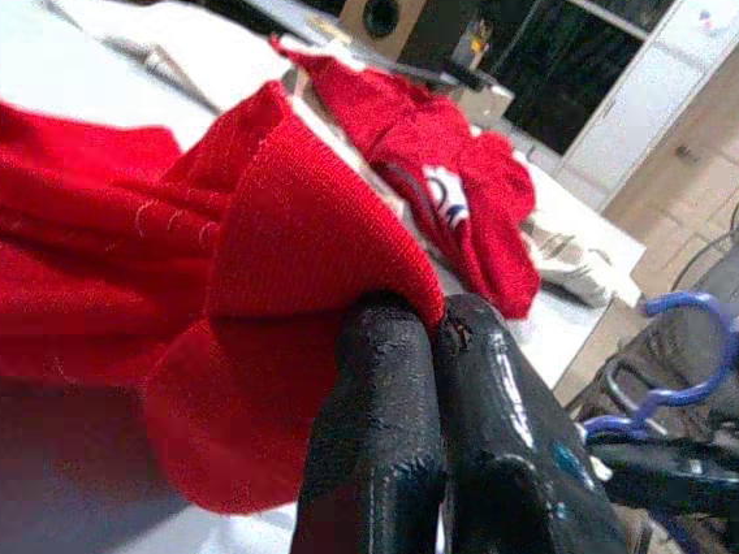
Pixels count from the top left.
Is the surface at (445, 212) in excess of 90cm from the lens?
No
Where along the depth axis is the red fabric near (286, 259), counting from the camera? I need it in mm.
89
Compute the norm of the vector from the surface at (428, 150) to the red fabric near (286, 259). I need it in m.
0.455
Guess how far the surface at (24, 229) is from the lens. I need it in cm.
19.1
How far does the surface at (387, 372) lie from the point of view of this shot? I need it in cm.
6.7
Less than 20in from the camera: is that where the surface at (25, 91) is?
Yes
